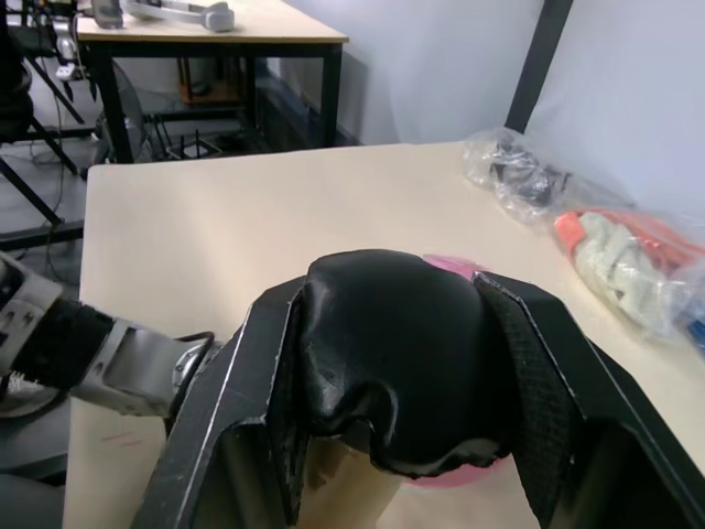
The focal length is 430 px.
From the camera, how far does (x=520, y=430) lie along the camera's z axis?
0.233 ft

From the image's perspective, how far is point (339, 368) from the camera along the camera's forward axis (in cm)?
6.7

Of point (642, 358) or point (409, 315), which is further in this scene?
point (642, 358)

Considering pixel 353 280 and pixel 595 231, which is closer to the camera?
pixel 353 280

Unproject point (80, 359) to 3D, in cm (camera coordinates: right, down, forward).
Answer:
(-18.7, 6.8, 29.3)

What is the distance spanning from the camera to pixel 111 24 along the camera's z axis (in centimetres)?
132.1

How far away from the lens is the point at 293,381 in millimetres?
69

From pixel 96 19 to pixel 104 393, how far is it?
4.754 ft

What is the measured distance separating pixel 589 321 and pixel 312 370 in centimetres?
57.4

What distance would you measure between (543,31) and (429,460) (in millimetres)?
1198

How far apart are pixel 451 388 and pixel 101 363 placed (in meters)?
0.305

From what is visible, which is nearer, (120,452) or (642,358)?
(120,452)

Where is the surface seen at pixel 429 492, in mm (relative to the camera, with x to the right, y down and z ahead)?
(64, 191, 354)

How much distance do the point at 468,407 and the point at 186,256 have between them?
1.833 feet

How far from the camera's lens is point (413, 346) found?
6.9 centimetres

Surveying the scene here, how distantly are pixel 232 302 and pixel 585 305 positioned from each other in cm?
45.7

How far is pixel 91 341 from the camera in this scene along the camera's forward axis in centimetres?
29.8

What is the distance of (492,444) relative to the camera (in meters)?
0.069

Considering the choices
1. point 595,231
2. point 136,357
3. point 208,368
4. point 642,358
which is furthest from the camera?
point 595,231

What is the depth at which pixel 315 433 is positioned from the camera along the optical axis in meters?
0.067

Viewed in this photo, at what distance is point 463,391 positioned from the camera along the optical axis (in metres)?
0.068

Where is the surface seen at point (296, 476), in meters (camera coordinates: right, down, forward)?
(-0.009, 0.034, 0.067)

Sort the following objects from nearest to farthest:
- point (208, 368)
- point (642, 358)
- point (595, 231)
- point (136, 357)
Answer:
1. point (208, 368)
2. point (136, 357)
3. point (642, 358)
4. point (595, 231)
